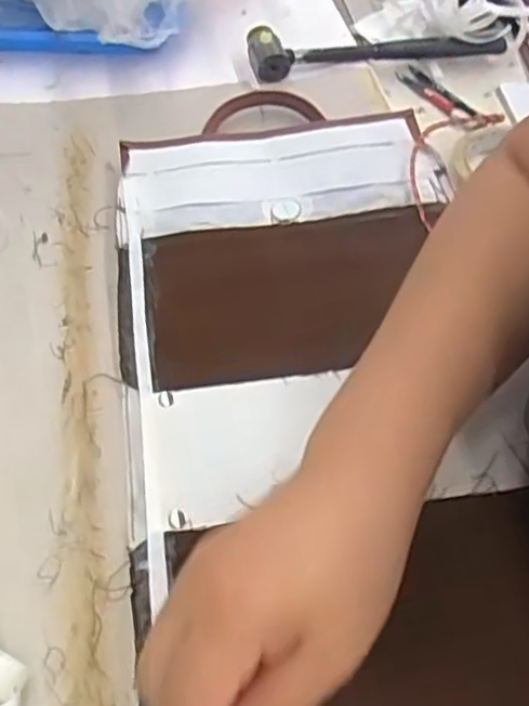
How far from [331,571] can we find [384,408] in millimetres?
74

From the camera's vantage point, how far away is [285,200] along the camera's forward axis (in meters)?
0.52

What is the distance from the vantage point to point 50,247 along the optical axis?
491 millimetres

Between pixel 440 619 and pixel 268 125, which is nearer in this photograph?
pixel 440 619

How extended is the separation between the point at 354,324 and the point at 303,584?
8.30 inches

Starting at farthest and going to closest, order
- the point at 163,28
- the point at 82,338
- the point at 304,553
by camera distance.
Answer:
the point at 163,28, the point at 82,338, the point at 304,553

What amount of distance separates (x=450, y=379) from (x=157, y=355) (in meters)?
0.19

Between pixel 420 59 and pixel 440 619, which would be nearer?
pixel 440 619

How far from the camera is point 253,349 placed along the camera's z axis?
1.442 ft

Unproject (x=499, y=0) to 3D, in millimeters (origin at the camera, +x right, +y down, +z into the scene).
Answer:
(226, -340, 668)

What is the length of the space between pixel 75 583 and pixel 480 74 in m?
0.57

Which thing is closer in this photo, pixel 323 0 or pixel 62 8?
pixel 62 8

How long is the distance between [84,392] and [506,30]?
1.705 ft

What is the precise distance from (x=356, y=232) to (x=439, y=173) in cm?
9.0

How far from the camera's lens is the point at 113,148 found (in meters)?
0.54

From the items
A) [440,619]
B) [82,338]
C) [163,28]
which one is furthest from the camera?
[163,28]

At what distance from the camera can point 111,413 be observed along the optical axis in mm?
421

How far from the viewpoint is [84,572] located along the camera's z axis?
0.37 meters

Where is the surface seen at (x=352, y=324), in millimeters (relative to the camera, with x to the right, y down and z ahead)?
(53, -19, 441)

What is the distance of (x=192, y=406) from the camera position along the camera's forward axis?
42.3 centimetres

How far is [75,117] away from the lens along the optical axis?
0.57 meters

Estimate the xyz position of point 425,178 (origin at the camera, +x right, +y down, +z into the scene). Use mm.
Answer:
(119, -131, 524)

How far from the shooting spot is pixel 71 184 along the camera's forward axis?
52.8 cm
